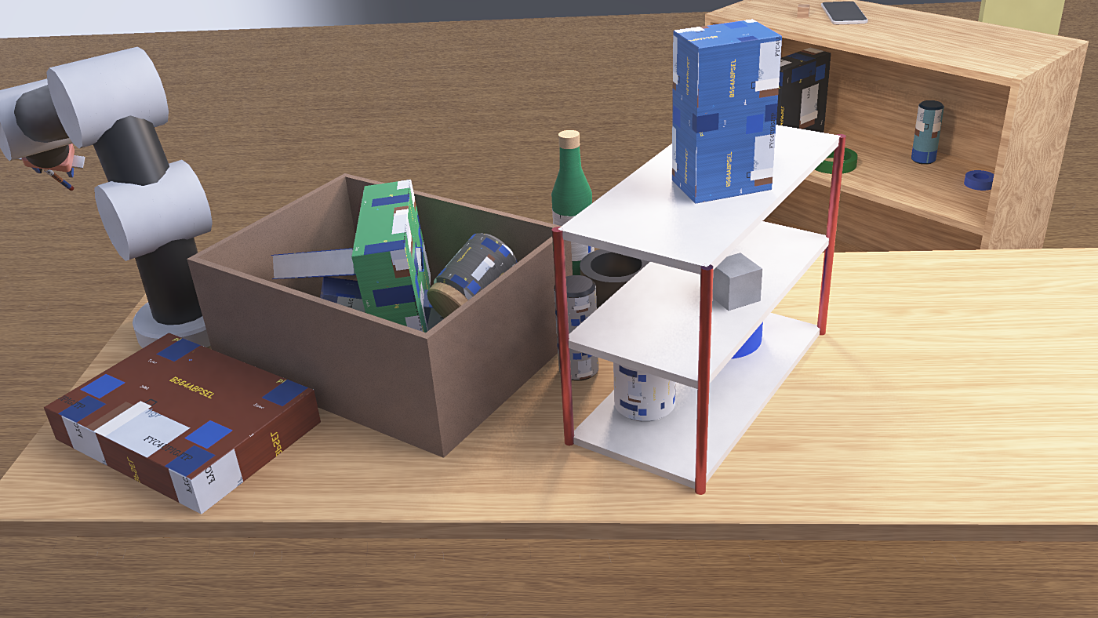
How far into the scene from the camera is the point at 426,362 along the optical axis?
3.770ft

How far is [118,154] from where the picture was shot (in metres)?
1.339

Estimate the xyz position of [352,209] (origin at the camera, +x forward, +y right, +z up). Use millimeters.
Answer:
(1549, -299, 151)

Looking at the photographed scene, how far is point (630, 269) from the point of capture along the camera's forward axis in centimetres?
153.9

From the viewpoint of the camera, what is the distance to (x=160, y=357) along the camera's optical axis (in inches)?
52.92

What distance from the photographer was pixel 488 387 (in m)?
1.263

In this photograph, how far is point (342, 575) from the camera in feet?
7.128

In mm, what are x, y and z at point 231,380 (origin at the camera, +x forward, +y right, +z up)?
(1288, -401, -91)

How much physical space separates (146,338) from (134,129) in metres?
0.292

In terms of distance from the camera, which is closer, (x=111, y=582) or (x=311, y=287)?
(x=311, y=287)

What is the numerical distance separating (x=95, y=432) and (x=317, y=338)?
0.923 feet

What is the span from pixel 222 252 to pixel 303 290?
0.173 meters

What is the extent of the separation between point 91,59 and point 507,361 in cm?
67.6

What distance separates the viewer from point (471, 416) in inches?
49.11

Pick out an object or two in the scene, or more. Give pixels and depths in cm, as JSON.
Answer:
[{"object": "jar", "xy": [470, 272], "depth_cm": 129.4}, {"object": "cube", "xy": [736, 281], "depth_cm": 116.6}]

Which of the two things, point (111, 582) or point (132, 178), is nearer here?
point (132, 178)

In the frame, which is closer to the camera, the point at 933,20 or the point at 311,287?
the point at 311,287

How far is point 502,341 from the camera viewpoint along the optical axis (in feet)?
4.148
